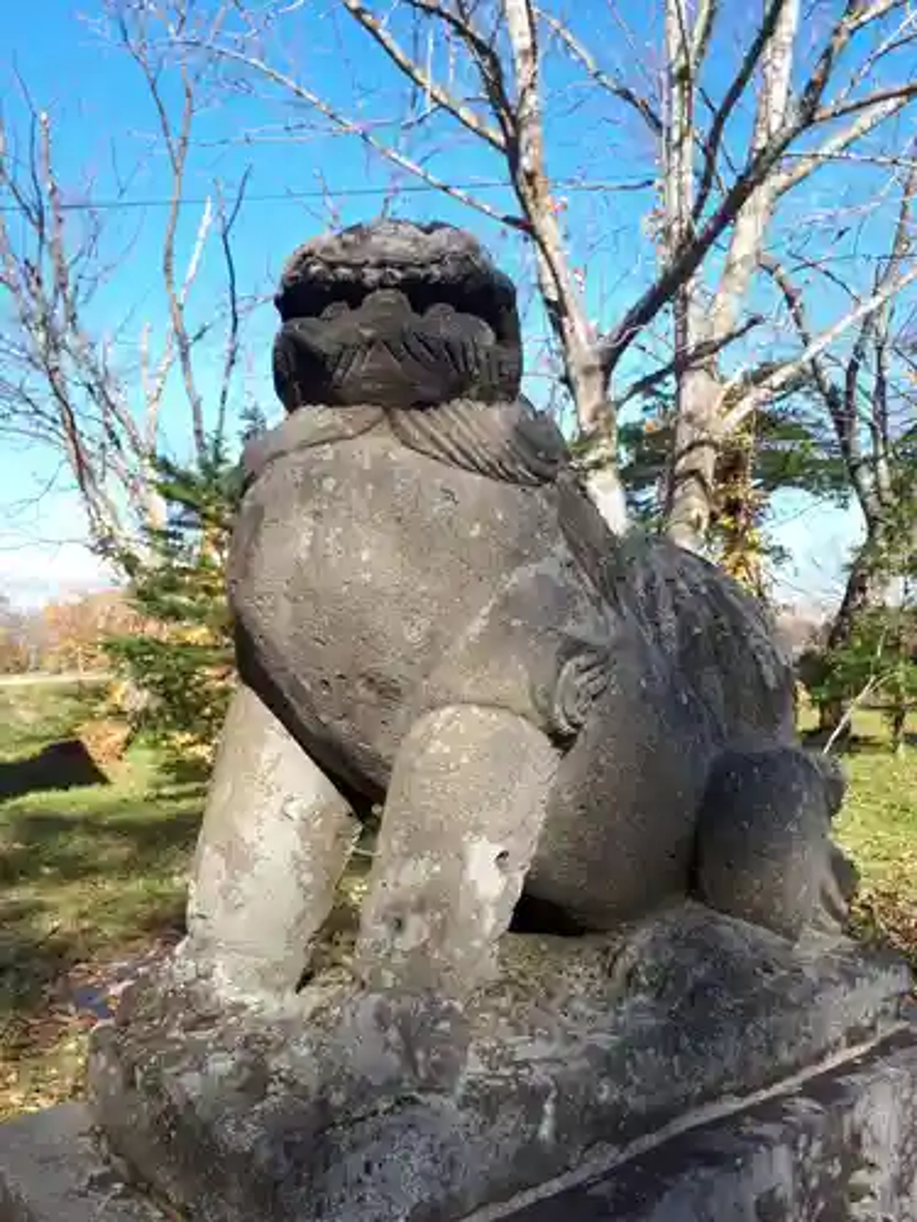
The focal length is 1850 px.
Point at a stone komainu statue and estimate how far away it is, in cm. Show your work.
Position in the image: (473, 663)
Edges: (297, 252), (597, 927)
Span in the image = √((597 - 297)² + (927 - 252)²) = 739 px
Physical span ≈ 75.0 cm
Depth = focal length × physical span / span in the image = 1850 × 75.0 / 739 = 187.8 cm
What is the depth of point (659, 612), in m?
2.120
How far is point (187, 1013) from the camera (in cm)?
184.4
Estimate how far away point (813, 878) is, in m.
2.103
